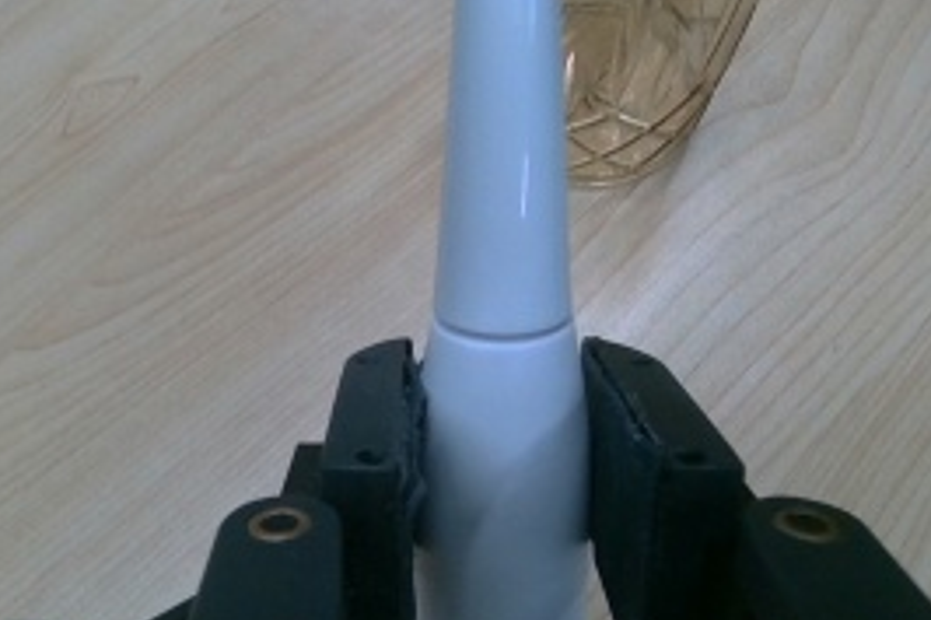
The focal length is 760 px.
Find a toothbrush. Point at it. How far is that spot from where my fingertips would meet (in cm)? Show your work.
Where the fingertips would meet: at (485, 411), depth ≈ 11.4 cm
Toothbrush: at (505, 390), depth ≈ 8.9 cm
Forward = object depth - fingertip depth = 8.9 - 11.4 = -2.5 cm
Right of the fingertips ≈ 0.0 cm
Down from the fingertips ≈ -0.4 cm
Total distance = √(forward² + right² + down²) = √((-2.5)² + 0.0² + (-0.4)²) = 2.5 cm
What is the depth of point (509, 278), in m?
0.086
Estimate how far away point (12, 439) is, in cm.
22.3
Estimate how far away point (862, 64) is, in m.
0.233
